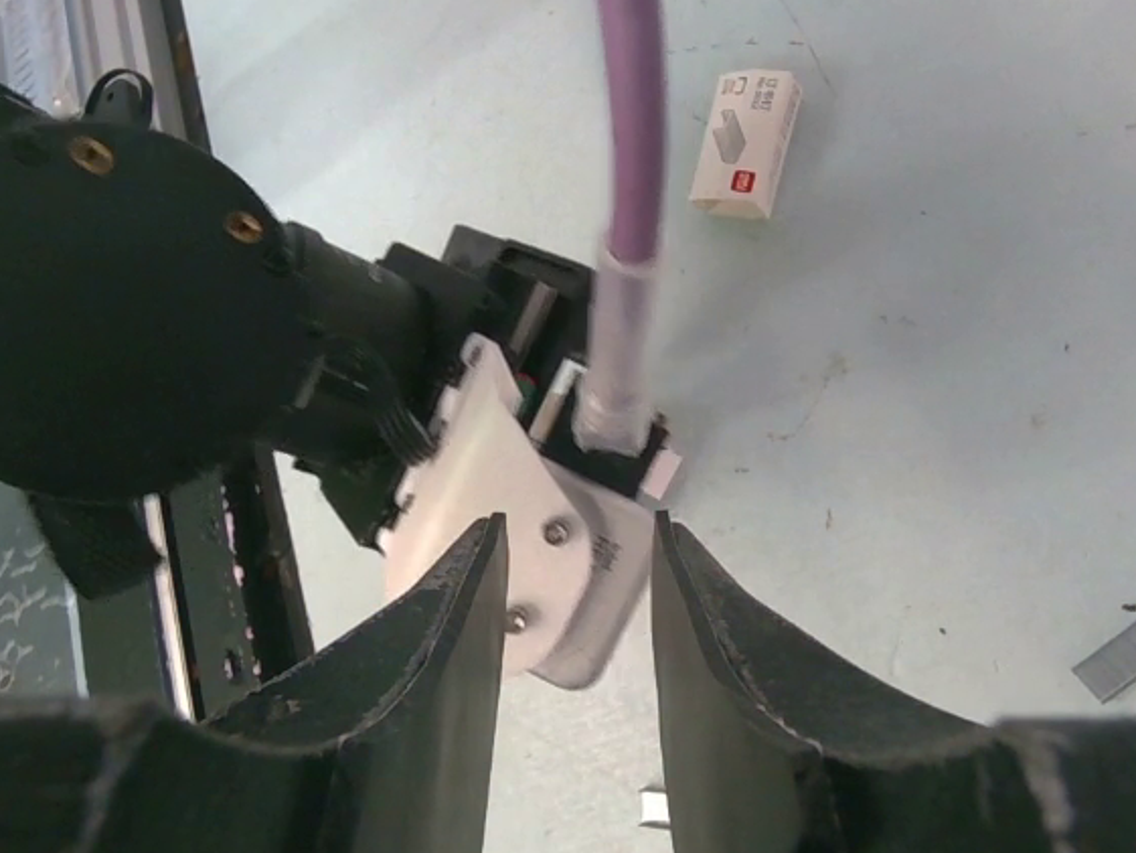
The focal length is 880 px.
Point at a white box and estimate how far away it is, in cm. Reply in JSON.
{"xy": [754, 108], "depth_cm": 33.7}
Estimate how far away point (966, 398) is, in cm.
30.3
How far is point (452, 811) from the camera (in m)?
0.085
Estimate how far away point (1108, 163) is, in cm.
29.6
